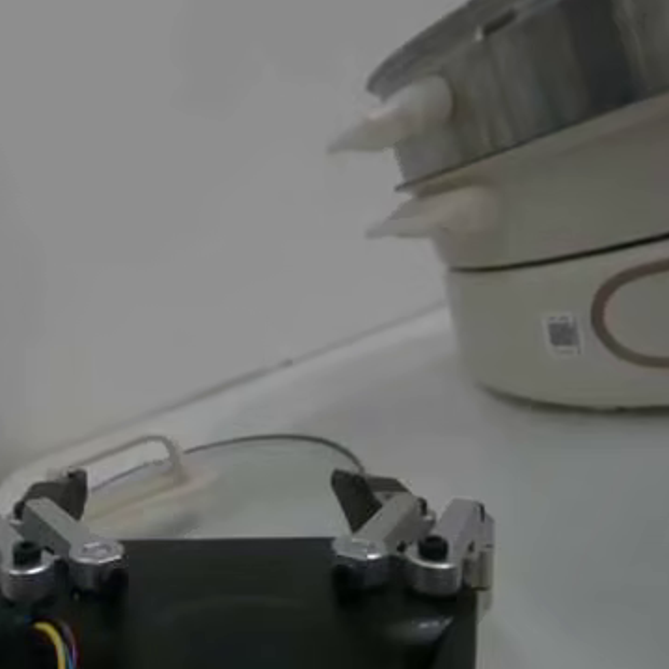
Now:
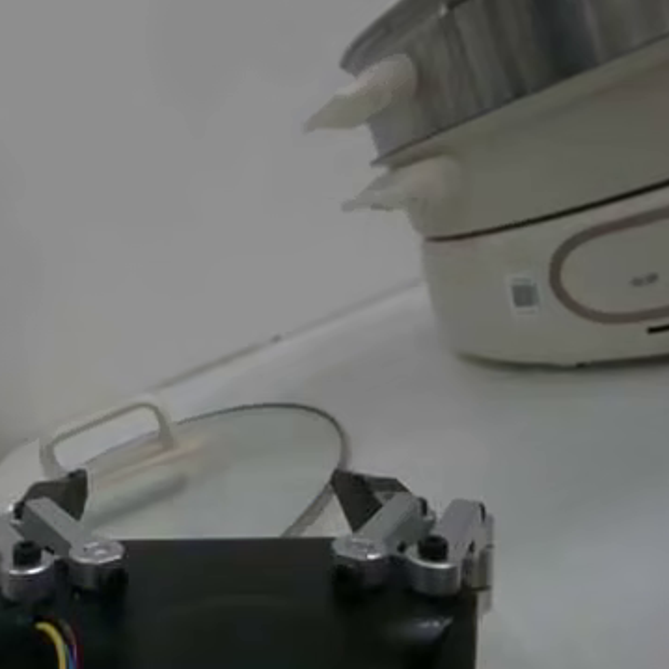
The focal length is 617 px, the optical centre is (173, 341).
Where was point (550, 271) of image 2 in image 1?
[592, 310]
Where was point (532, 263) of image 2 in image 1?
[571, 301]
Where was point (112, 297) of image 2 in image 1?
[120, 318]
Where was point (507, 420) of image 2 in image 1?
[542, 467]
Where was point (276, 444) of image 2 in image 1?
[292, 481]
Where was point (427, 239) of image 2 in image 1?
[453, 270]
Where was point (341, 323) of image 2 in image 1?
[355, 350]
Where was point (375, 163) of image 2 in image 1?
[400, 188]
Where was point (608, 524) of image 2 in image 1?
out of view
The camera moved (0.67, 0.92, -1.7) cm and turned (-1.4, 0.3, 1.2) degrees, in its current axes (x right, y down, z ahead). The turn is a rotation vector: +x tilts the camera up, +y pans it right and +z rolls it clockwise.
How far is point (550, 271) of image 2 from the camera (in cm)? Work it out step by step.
In image 1: (592, 310)
Lens distortion: small
With the camera's turn undone = (592, 310) rotated by (1.4, -0.3, -1.2) degrees = (587, 286)
Shift in x = 587 - 550 = 37 px
Pixels from centre = 587 - 173 = 414 px
Depth = (focal length · move right - pixels from centre · move ahead) / shift = (617 · 0.67 - 414 · (-1.7)) / 37 = (413.39 - (-703.8)) / 37 = 1117.19 / 37 = 30.2 cm
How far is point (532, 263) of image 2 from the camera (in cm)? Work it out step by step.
In image 1: (571, 301)
Lens distortion: small
With the camera's turn undone = (571, 301) rotated by (1.4, -0.3, -1.2) degrees = (566, 278)
Shift in x = 566 - 532 = 34 px
Pixels from centre = 566 - 173 = 393 px
Depth = (focal length · move right - pixels from centre · move ahead) / shift = (617 · 0.67 - 393 · (-1.7)) / 34 = (413.39 - (-668.1)) / 34 = 1081.49 / 34 = 31.8 cm
